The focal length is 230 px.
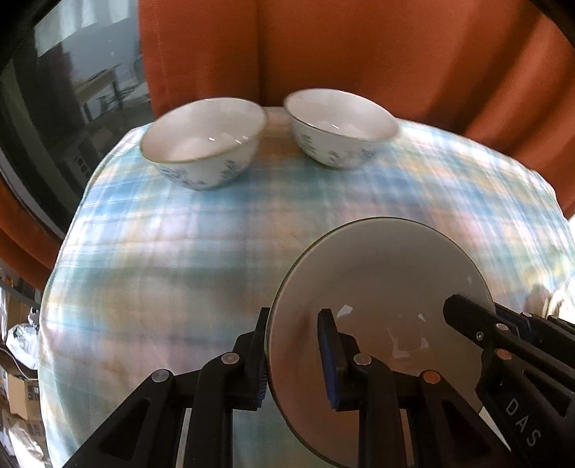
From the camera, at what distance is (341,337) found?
8.7 cm

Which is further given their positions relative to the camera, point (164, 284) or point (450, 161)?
point (450, 161)

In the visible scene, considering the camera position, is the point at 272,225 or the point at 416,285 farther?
the point at 272,225

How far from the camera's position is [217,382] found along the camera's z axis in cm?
5.9

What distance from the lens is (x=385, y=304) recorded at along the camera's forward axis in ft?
0.41

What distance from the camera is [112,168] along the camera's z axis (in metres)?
0.26

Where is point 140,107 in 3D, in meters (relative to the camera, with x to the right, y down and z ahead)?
(-1.124, -1.000, 1.328)

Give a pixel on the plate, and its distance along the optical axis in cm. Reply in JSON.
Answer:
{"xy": [382, 277], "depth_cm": 12.5}

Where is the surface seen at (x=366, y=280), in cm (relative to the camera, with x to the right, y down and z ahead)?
(4.5, 2.6, 12.4)

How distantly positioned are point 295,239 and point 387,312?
0.10 metres

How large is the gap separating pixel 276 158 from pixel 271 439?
0.908 feet

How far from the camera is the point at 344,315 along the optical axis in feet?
0.41

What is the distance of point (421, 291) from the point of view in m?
0.12

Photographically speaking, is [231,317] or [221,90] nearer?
[231,317]

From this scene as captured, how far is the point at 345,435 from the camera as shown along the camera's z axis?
71 millimetres

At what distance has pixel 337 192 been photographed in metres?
0.24

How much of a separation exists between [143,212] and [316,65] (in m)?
0.31

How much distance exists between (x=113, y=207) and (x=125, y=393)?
0.657ft

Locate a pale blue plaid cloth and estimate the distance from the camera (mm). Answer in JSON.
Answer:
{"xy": [160, 255], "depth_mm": 187}

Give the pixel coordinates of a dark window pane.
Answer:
(66,85)
